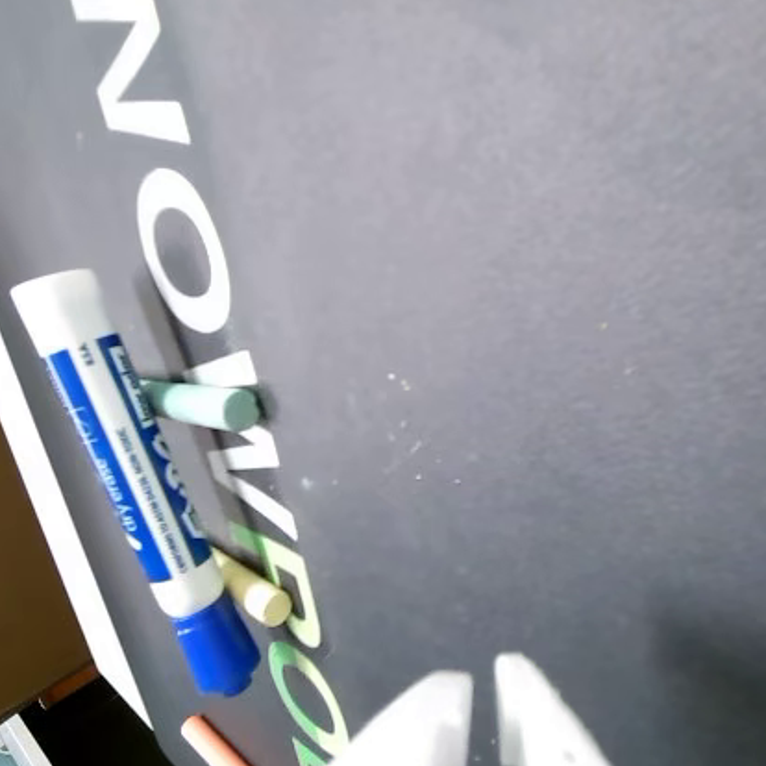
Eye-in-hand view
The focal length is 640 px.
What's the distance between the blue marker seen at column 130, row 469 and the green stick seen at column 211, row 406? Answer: Roughly 33 mm.
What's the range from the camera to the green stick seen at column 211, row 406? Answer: Roughly 148 mm.
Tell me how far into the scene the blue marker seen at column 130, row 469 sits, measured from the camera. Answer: Approximately 161 mm.
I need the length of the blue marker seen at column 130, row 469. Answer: About 117 mm, I think.
